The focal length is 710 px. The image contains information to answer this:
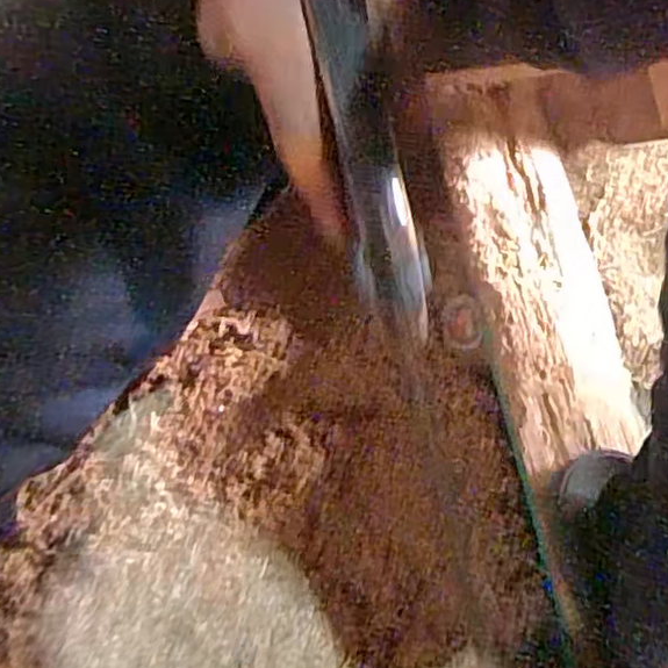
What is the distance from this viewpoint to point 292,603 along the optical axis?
1.647ft

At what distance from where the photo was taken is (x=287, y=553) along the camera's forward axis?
51.3cm

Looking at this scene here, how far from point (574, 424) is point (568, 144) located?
23.6 cm

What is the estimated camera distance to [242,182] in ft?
1.545

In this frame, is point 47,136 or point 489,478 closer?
point 47,136

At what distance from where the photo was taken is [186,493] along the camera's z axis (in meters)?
0.529

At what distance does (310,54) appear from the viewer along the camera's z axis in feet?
0.726

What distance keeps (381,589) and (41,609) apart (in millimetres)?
219

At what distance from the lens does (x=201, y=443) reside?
0.539 metres

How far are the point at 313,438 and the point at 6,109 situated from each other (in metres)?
0.282

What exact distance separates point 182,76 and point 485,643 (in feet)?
1.280

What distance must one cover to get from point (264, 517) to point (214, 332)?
0.458 ft

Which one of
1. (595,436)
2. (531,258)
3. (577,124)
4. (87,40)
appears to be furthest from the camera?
(577,124)

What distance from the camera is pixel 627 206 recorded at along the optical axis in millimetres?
529

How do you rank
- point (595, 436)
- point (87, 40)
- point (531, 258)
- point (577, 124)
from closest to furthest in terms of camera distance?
1. point (87, 40)
2. point (595, 436)
3. point (531, 258)
4. point (577, 124)

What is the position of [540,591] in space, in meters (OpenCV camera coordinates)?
(0.130, 0.157, 0.439)

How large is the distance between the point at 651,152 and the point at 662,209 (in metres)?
0.052

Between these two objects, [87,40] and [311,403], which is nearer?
[87,40]

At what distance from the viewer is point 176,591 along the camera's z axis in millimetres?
515

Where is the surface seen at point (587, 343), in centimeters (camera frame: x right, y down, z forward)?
(17.6, 0.6, 47.1)

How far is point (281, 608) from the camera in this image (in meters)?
0.501

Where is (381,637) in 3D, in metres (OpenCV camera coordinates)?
(0.036, 0.192, 0.481)

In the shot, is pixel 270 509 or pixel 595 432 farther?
pixel 270 509
